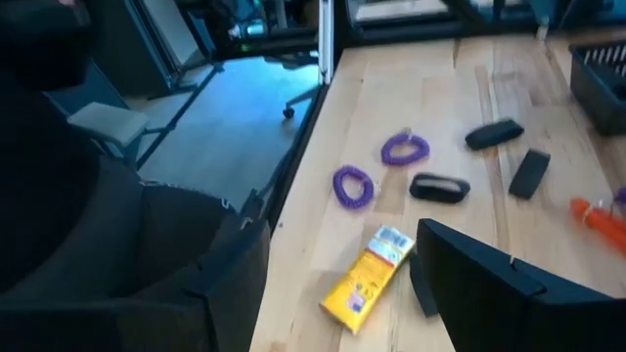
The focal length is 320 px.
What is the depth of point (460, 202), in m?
0.316
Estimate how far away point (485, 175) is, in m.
0.332
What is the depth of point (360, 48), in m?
0.571
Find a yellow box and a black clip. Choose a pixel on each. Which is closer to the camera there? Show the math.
Yellow box: at (370, 279), depth ≈ 26.7 cm
Black clip: at (439, 188), depth ≈ 31.6 cm
Depths: 26.7 < 31.6
Closer: yellow box
